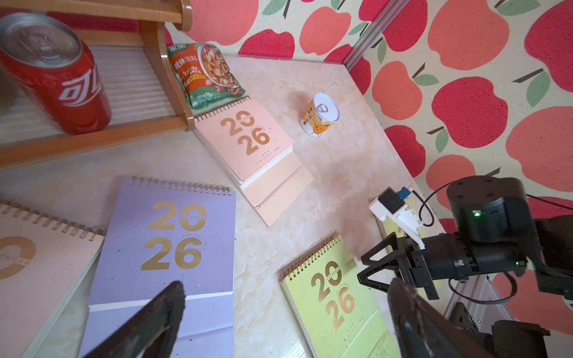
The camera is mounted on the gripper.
hand lateral shift for the red can at (46, 57) - 21 centimeters to the left
TCP line-up move for the small can at (321, 113) - 8 centimeters to the right, then 0 centimeters up
required lateral move for the yellow-green calendar - right
up-down alignment to the yellow-green calendar, tool frame - 24 centimeters down
approach-axis distance from the jaw tips to the red can at (46, 57) - 14 centimeters
